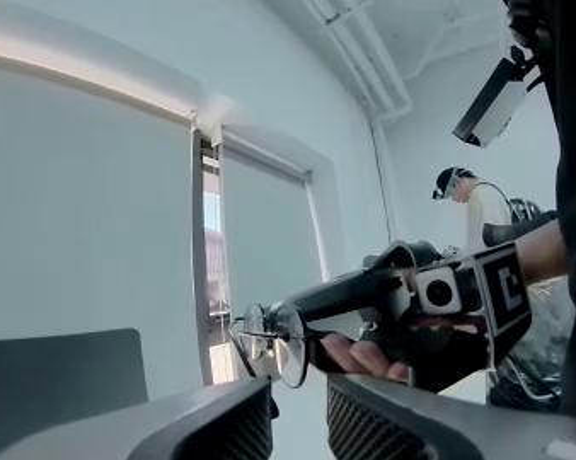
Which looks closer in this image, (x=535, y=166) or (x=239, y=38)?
(x=239, y=38)

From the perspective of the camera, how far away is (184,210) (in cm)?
80.9

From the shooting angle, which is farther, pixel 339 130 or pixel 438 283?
pixel 339 130

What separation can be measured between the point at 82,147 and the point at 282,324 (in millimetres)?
753

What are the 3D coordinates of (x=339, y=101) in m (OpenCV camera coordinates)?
(0.368, -0.952, 1.776)

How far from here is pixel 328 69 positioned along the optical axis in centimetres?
177.4

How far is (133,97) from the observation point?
0.734m

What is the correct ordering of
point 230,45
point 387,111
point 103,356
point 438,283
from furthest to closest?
point 387,111
point 230,45
point 103,356
point 438,283

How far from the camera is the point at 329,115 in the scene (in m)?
1.559

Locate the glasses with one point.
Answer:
[275,329]

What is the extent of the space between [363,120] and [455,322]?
2.384 meters

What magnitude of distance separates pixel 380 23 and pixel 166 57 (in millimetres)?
2007

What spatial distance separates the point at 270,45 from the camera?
116.9 cm

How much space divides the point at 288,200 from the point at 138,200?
75.6 cm

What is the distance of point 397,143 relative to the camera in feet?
7.744

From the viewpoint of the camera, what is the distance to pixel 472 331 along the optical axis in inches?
5.17

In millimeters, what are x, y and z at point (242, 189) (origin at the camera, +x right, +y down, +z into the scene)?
(-190, -170, 1075)

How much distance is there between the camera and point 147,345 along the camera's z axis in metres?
0.609
